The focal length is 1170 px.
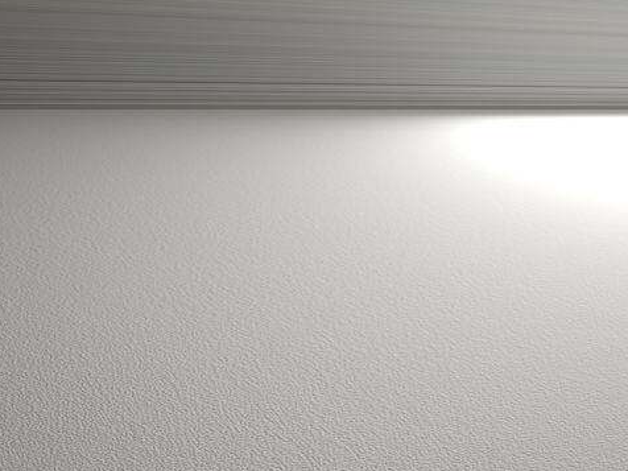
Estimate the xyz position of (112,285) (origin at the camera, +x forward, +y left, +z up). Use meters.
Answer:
(2.29, 0.39, -0.09)

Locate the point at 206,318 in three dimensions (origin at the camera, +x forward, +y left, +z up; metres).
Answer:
(2.17, 0.19, -0.15)

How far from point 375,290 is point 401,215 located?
585 millimetres

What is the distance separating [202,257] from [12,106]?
1499 mm

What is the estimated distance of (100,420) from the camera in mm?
1755

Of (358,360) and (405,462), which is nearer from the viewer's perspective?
(405,462)

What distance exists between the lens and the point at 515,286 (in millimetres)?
2492

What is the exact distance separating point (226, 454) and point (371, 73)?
274cm

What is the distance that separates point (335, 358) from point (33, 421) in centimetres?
54

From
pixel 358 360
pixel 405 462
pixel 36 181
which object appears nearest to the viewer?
pixel 405 462

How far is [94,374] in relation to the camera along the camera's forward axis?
190cm

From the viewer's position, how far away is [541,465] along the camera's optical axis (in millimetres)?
1736

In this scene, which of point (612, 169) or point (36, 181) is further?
point (612, 169)

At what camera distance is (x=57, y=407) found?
1.78m

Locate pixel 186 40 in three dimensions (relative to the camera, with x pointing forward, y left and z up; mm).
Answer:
(3906, 430, 657)

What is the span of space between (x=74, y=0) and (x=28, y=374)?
208 cm

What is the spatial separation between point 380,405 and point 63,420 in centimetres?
48

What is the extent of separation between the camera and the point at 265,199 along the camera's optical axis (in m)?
2.98

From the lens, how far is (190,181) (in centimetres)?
308

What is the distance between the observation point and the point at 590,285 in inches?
100

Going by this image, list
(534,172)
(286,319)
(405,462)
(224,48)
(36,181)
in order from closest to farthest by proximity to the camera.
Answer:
1. (405,462)
2. (286,319)
3. (36,181)
4. (534,172)
5. (224,48)

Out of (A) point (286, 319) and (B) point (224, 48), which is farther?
(B) point (224, 48)

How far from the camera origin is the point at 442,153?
3.69 meters
